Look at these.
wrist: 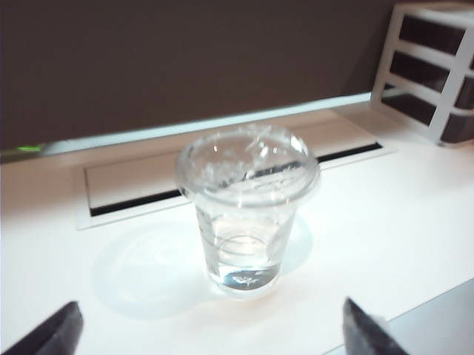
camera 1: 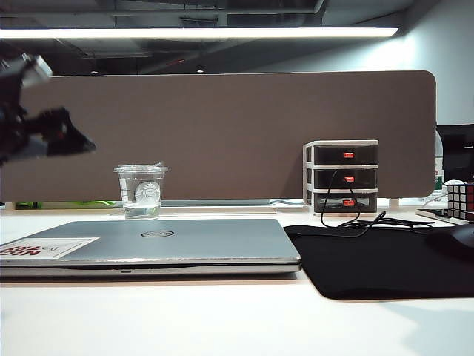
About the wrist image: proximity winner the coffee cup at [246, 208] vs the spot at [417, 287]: the coffee cup at [246, 208]
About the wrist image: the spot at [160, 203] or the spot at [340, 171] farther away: the spot at [340, 171]
